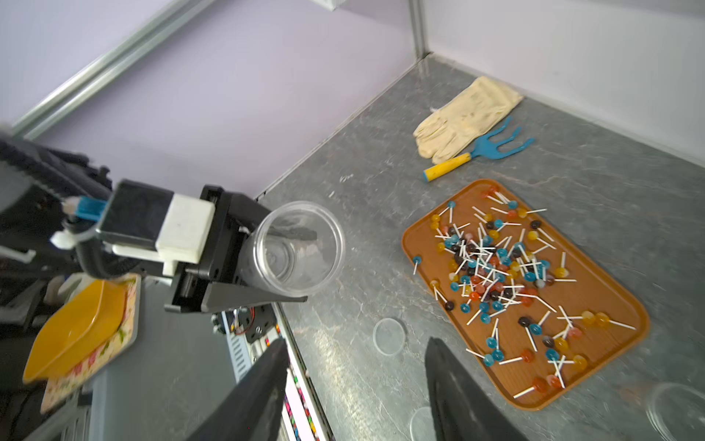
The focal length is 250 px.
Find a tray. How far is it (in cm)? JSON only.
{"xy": [610, 305], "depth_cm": 34.8}
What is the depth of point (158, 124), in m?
0.544
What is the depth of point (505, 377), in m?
0.353
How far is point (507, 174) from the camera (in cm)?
49.3
